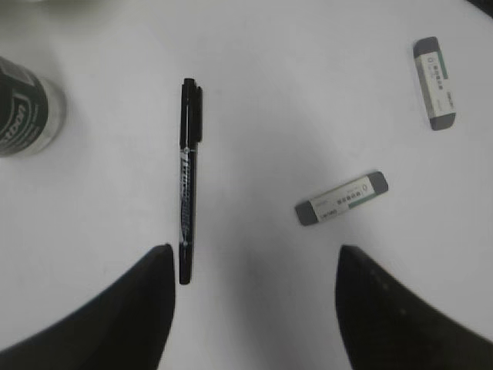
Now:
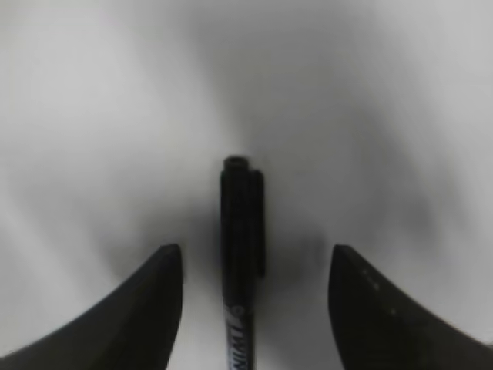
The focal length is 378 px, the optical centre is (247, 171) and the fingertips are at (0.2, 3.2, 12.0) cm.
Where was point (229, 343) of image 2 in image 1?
[181, 171]
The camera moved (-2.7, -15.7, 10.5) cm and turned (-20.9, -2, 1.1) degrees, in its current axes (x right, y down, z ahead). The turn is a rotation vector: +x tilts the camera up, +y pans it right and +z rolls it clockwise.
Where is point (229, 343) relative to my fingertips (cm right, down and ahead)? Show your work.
Match in image 1: (181, 171)
Lens distortion: small
With the camera's turn undone = (181, 171) rotated by (20.9, 2, -1.1) degrees = (189, 28)
Parallax in y = 28 - 343 = -315 px
Pixels from centre = 28 - 171 = -143 px
Depth = (focal length * move down - pixels from centre * move ahead) / parallax = (378 * (-15.7) - (-143) * 10.5) / (-315) = (-5934.6 - (-1501.5)) / (-315) = -4433.1 / (-315) = 14.1 cm
Right of the camera = (x - centre x) * depth / focal length = (229 - 247) * 14.1 / 378 = -0.7 cm
Down from the camera = (y - centre y) * depth / focal length = (343 - 171) * 14.1 / 378 = 6.4 cm
From the fingertips = (right, down, depth) - fingertips = (-0.7, 6.4, 14.1) - (0.2, 3.2, 12.0) = (-0.9, 3.2, 2.1) cm
Would the fingertips close on that exact spot? no
